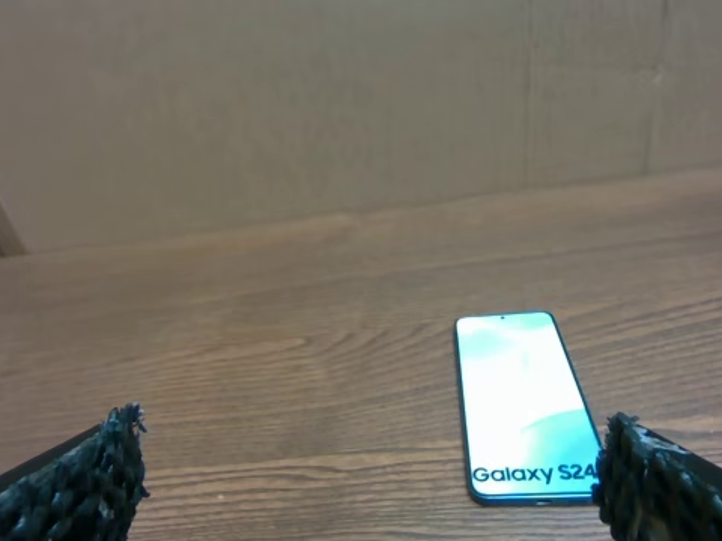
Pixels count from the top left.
does the spot at pixel [420, 238] sit further than 0.4 metres away from the lens
True or false?
=> true
I want to know how far the spot at pixel [673, 59] is from the spot at pixel [167, 54]. In m, please.
=> Looks like 0.549 metres.
depth check: the spot at pixel [197, 193] vs the spot at pixel [370, 394], which is farther
=> It would be the spot at pixel [197, 193].
What is the distance between the spot at pixel [420, 238] and the spot at pixel [197, 193], measured point to point (m)?
=> roughly 0.278 metres
Give me the depth of the spot at pixel [167, 54]. In m, please.
=> Approximately 0.525 metres.
Q: distance between the spot at pixel [488, 214] and the spot at pixel [339, 83] (m)?
=> The distance is about 0.220 metres.
